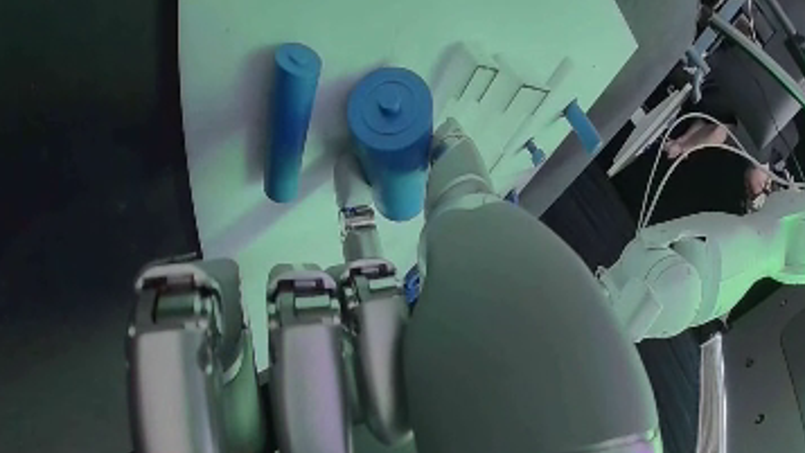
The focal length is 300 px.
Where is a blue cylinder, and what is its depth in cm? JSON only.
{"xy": [296, 75], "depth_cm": 7.6}
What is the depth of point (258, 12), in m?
0.07
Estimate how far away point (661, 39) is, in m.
0.32
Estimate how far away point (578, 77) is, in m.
0.23
